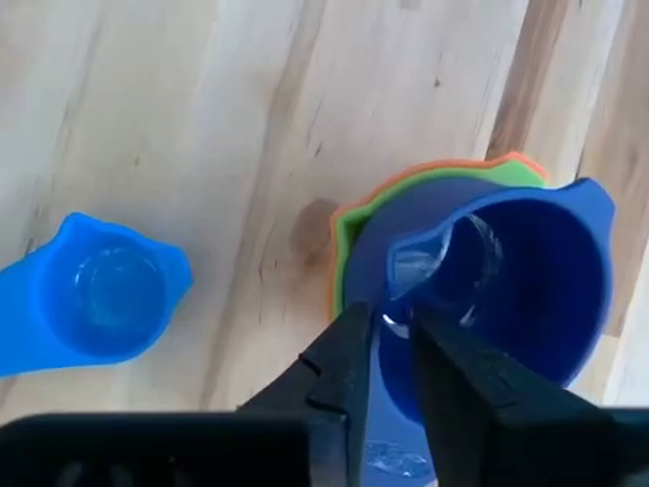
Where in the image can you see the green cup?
[341, 256]

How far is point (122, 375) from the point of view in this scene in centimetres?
19.6

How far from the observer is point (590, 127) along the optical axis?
0.197 metres

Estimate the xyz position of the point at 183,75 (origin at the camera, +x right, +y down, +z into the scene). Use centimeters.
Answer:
(-6.1, -7.3, 19.3)

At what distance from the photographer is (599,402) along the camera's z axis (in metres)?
0.200

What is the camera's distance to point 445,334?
8.3 cm

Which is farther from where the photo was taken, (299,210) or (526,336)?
(299,210)

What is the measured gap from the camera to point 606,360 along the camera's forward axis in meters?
0.200

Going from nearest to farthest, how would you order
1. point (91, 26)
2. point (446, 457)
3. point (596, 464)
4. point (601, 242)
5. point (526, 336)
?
point (596, 464) → point (446, 457) → point (601, 242) → point (526, 336) → point (91, 26)

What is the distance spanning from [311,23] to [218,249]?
10.8 centimetres

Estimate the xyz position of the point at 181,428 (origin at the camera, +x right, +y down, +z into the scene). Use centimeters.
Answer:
(-1.1, 1.4, 3.5)

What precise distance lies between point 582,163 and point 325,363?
0.603 ft

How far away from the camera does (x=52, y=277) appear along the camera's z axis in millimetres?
175

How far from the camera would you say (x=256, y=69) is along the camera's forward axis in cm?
19.4

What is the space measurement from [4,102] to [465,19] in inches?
8.03

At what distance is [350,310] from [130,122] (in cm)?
14.7

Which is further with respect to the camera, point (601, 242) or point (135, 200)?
point (135, 200)

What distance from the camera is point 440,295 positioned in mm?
148
